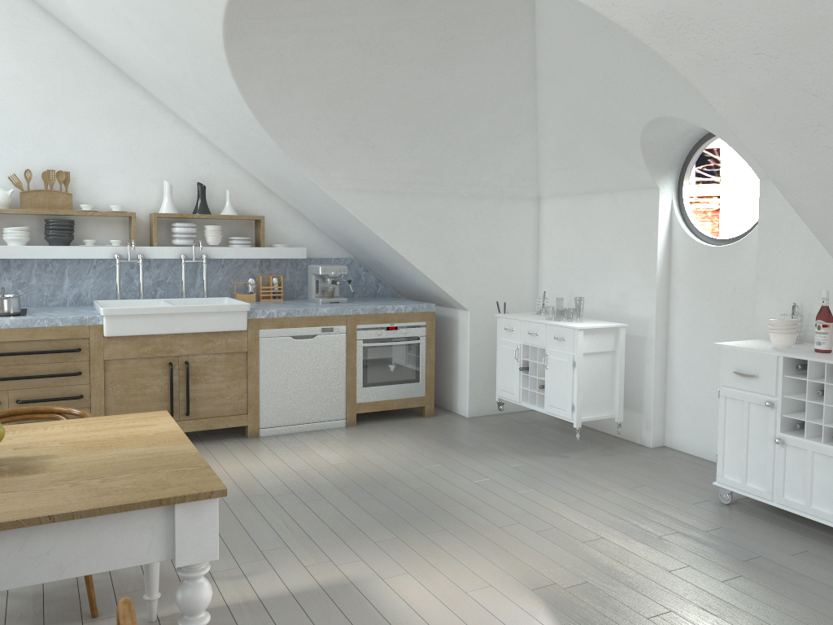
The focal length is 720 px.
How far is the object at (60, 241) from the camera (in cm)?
547.5
